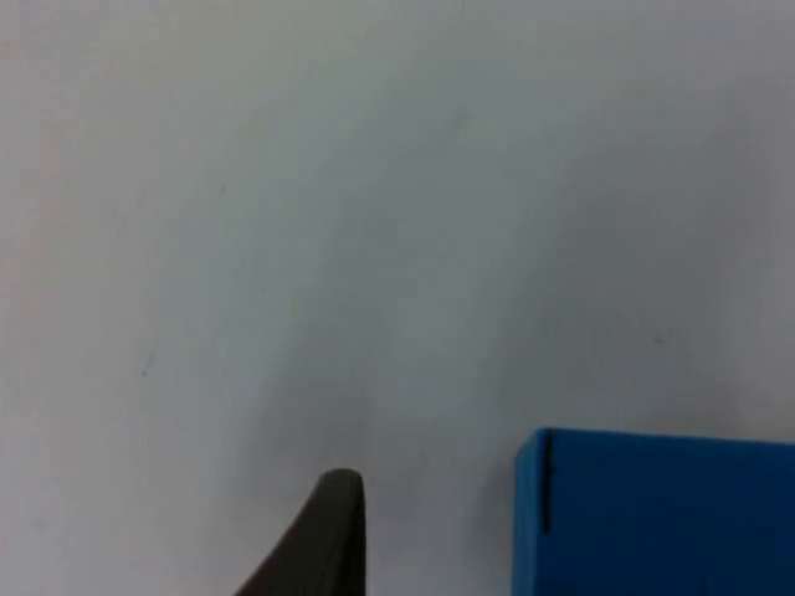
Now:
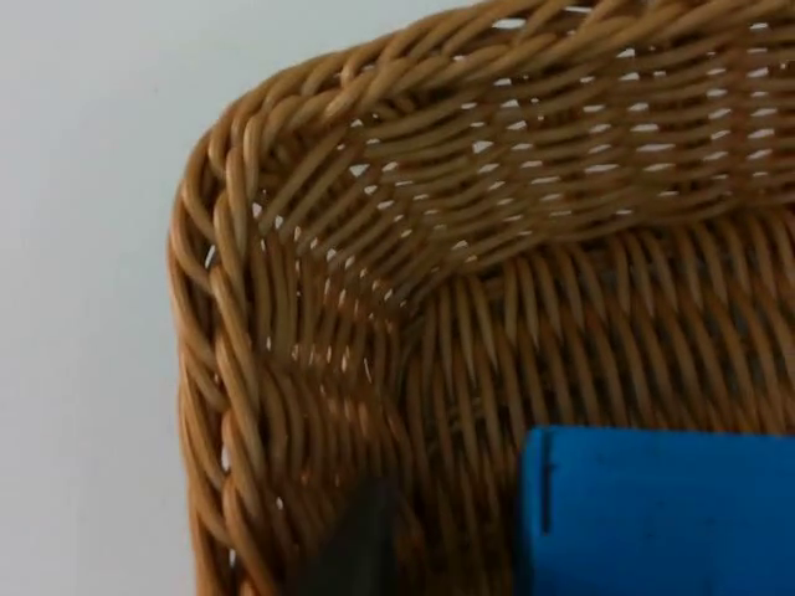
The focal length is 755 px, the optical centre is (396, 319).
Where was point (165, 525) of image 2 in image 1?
out of view
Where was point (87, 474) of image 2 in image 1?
out of view
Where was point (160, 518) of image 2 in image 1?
out of view
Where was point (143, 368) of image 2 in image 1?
out of view
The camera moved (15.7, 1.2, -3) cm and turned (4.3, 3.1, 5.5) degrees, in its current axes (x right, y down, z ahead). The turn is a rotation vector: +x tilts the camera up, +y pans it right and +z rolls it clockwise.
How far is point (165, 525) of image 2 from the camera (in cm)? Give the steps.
In image 1: out of view, so can't triangulate
Depth by eye ~ 17.6 cm
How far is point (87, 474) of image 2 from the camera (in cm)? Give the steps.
In image 1: out of view, so can't triangulate
Depth by eye ~ 18.1 cm
